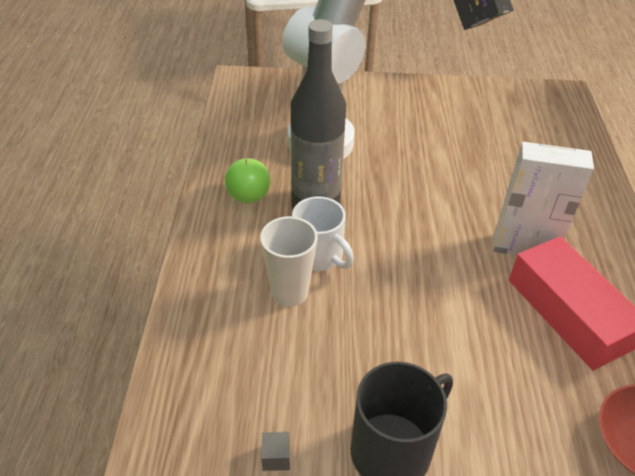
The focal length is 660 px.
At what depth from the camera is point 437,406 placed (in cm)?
69.6

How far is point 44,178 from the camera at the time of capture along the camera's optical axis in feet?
7.081

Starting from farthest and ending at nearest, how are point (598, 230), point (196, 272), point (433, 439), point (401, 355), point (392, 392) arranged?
point (598, 230) > point (196, 272) > point (401, 355) > point (392, 392) > point (433, 439)

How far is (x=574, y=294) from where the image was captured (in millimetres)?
842

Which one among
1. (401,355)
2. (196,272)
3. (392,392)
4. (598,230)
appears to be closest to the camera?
(392,392)

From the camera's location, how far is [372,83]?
4.162 feet

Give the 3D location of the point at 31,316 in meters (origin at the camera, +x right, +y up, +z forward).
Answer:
(-0.763, -0.211, 1.770)

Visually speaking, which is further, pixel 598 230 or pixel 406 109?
pixel 406 109

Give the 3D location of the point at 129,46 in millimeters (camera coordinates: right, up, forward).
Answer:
(-775, 791, 2739)

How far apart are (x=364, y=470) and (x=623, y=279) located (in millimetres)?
481

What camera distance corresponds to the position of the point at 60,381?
1.634 metres

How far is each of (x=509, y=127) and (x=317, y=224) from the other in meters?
0.441

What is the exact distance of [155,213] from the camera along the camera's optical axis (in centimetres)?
205.6

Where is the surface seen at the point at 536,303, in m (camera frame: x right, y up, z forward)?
(0.293, -0.087, 0.886)

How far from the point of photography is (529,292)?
89.3 centimetres

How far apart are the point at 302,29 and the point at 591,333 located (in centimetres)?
57.3

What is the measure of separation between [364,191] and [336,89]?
0.228 meters

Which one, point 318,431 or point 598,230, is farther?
point 598,230

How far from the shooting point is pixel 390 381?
28.52 inches

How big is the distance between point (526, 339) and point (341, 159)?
0.351 meters

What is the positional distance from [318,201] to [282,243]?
95 mm

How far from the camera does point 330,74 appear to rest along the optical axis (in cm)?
85.5
